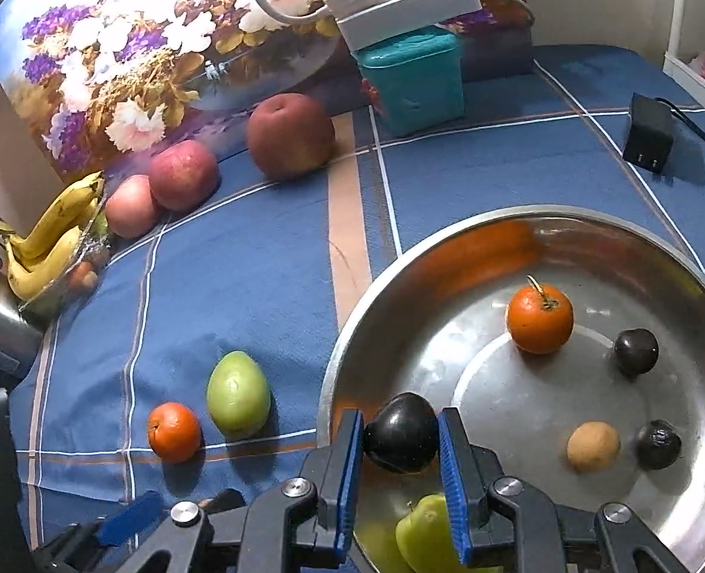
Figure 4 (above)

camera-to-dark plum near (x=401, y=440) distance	10 centimeters.
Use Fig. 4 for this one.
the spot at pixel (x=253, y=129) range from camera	28 centimeters.
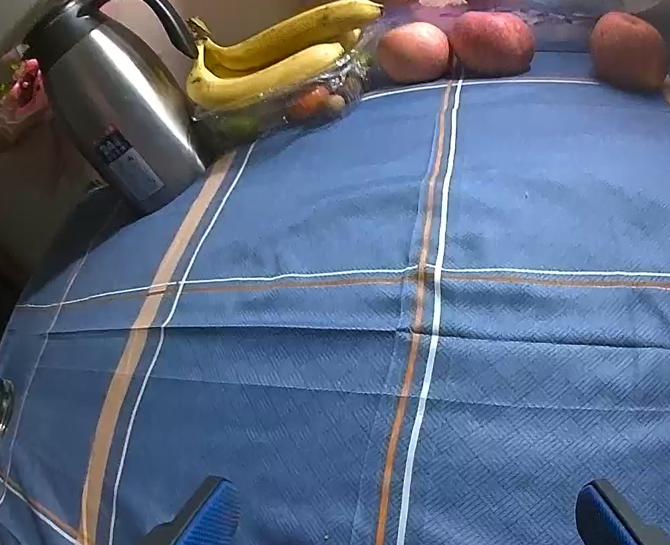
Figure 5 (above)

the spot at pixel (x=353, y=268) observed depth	25 centimeters.
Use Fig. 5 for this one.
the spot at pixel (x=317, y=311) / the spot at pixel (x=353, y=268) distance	3 centimeters.
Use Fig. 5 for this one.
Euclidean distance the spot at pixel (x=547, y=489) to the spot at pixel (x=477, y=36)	36 centimeters.
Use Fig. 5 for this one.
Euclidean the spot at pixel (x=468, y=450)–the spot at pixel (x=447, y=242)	12 centimeters.
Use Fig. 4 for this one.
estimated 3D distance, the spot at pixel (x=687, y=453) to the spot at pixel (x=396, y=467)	16 centimeters.
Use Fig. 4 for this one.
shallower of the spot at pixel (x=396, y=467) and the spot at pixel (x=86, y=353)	The spot at pixel (x=396, y=467).
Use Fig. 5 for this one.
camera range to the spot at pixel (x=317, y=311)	24 centimeters.
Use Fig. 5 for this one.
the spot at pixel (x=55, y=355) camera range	36 centimeters.
